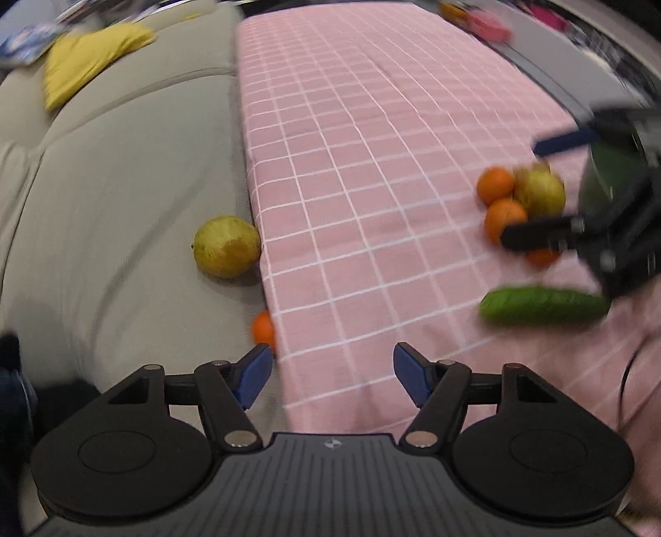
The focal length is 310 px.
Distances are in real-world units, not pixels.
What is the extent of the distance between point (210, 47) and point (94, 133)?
15.82 inches

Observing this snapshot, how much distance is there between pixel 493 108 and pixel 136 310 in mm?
600

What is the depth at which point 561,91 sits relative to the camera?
1127 millimetres

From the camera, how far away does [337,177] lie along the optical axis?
0.355 m

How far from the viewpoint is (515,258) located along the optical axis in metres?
0.290

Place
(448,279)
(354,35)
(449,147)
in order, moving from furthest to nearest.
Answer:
(354,35) > (449,147) > (448,279)

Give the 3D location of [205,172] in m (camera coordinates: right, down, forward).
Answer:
(-0.181, -0.148, 0.394)

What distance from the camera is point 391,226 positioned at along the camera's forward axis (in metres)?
0.319

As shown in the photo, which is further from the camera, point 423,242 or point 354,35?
point 354,35

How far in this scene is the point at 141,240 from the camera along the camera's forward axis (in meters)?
0.340

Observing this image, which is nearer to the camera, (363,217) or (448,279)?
(448,279)

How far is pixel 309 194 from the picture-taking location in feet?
1.138

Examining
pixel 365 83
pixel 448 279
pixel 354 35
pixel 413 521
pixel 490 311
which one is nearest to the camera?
pixel 413 521

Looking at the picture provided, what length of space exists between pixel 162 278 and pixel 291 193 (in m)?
0.181

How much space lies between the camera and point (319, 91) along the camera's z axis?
17.68 inches

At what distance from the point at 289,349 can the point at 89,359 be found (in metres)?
0.267

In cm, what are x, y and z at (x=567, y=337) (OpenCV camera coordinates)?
(24.2, 6.3, 24.6)

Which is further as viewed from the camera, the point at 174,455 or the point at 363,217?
the point at 363,217

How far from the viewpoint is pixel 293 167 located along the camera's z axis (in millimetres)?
370

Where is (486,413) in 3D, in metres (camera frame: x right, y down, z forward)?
(0.125, 0.112, 0.210)

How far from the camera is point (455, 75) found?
1.520 feet

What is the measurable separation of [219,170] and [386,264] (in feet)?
0.881

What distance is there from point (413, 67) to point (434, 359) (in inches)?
20.85
